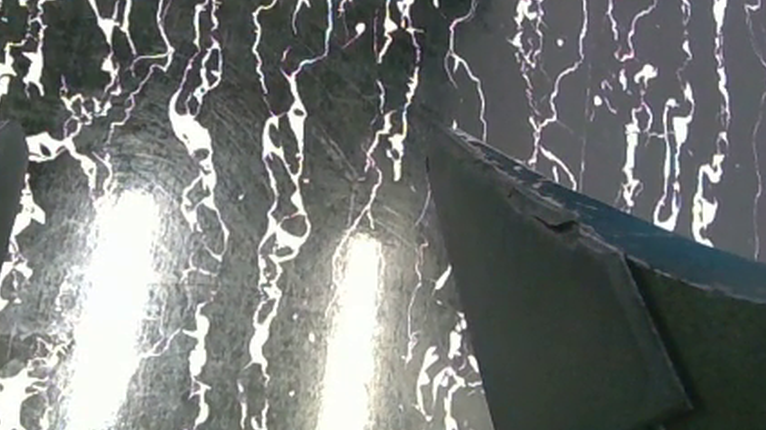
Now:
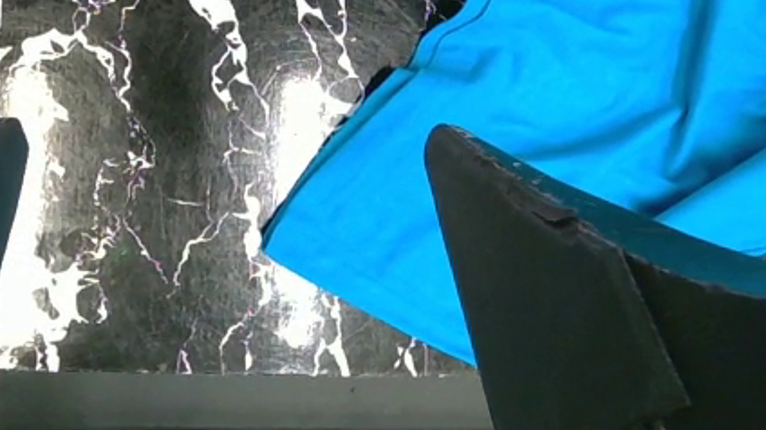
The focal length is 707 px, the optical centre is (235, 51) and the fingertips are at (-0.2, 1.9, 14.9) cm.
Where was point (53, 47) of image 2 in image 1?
[41, 150]
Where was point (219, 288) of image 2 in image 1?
[160, 404]
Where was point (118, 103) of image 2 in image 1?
[94, 212]
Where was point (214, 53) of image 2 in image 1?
[187, 176]
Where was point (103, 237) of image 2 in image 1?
[58, 344]
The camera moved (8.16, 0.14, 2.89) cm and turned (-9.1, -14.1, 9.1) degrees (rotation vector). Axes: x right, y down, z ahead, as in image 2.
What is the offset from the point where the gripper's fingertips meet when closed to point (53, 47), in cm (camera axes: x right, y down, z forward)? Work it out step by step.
In image 1: (41, 150)
Lens distortion: small
Without the rotation = (41, 150) rotated by (9.1, 14.1, -9.1) degrees = (229, 50)
Disparity in x = 229 − 53 = 176 px
Pixels from centre = 229 − 235 = -6 px
Depth = (focal length × move right − pixels from centre × move ahead) / disparity = (707 × 8.16 − (-6) × 2.89) / 176 = (5769.12 − (-17.34)) / 176 = 5786.46 / 176 = 32.9 cm
Right of the camera = (x − centre x) × depth / focal length = (53 − 235) × 32.9 / 707 = -8.5 cm
Down from the camera = (y − centre y) × depth / focal length = (47 − 51) × 32.9 / 707 = -0.2 cm
From the fingertips = (right, down, depth) − fingertips = (-8.5, -0.2, 32.9) − (-0.2, 1.9, 14.9) = (-8.3, -2.1, 18.0) cm
Would the fingertips close on that exact spot? no
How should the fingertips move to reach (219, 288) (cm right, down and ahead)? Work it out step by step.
In image 1: (160, 404)
Lens distortion: small
Without the rotation = (160, 404) rotated by (9.1, 14.1, -9.1) degrees = (379, 270)
Disparity in x = 379 − 219 = 160 px
Pixels from centre = 379 − 235 = 144 px
Depth = (focal length × move right − pixels from centre × move ahead) / disparity = (707 × 8.16 − 144 × 2.89) / 160 = (5769.12 − 416.16) / 160 = 5352.96 / 160 = 33.5 cm
Right of the camera = (x − centre x) × depth / focal length = (219 − 235) × 33.5 / 707 = -0.8 cm
Down from the camera = (y − centre y) × depth / focal length = (288 − 51) × 33.5 / 707 = 11.2 cm
From the fingertips = (right, down, depth) − fingertips = (-0.8, 11.2, 33.5) − (-0.2, 1.9, 14.9) = (-0.6, 9.3, 18.6) cm
Would the fingertips close on that exact spot? no
